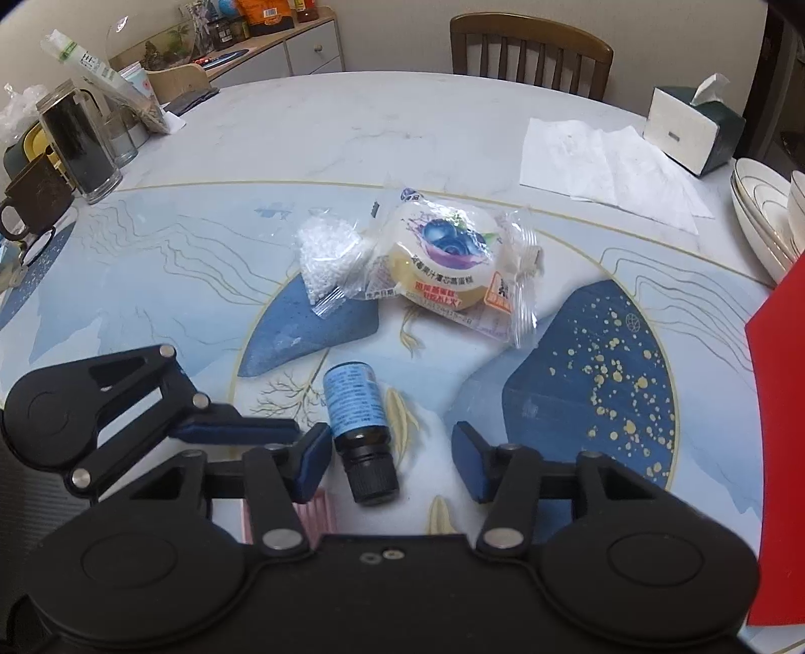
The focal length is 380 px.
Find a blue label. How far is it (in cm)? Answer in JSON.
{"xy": [350, 385], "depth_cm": 16.1}
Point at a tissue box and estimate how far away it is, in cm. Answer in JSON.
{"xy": [680, 130], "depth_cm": 26.0}
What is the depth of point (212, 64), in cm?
57.0
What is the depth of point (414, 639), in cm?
3.7
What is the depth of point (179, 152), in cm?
37.8
